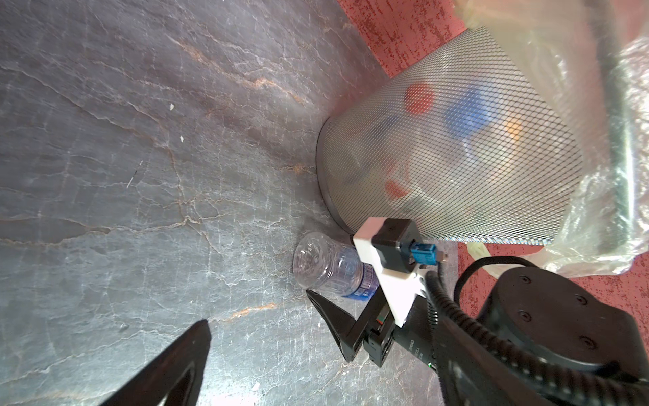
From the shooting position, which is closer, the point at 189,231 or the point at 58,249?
the point at 58,249

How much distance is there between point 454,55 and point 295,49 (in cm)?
22.6

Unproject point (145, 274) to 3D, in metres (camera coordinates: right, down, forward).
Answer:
(-0.148, 0.057, 0.190)

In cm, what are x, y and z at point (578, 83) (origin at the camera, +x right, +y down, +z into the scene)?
(14.9, -6.4, 13.2)

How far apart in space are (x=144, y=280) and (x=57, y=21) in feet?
0.645

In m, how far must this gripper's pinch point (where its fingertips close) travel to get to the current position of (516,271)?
0.150

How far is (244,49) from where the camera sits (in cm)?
28.2

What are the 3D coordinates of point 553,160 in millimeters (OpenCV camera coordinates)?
(167, -28, 164)

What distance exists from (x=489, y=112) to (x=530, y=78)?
44mm

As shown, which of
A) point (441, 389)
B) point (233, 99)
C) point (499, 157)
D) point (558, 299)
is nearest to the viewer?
point (441, 389)

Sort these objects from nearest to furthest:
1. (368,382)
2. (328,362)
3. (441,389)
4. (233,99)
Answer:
(441,389) → (233,99) → (328,362) → (368,382)

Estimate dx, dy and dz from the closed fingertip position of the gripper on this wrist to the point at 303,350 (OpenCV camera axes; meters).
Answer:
(-0.022, 0.128, 0.199)

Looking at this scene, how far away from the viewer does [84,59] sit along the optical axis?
0.588 feet

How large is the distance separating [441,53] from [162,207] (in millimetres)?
311

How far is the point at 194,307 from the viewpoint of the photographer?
21.3 centimetres

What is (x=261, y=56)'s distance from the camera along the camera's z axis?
30.0cm

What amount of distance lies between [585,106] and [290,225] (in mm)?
272

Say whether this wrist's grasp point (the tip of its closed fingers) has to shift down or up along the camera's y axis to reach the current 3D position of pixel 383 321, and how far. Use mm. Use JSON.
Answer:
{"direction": "down", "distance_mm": 53}

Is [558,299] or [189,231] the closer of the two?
[558,299]

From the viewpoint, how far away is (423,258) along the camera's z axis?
0.563ft

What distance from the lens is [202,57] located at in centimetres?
24.5

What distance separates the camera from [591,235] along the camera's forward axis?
16.7 centimetres

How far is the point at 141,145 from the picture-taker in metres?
0.199

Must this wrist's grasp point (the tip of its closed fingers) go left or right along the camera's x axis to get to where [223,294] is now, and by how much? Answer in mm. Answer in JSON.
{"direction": "left", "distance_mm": 99}

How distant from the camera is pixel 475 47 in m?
0.203

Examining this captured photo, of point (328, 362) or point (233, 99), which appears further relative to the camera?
point (328, 362)

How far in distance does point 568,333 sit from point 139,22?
0.386 metres
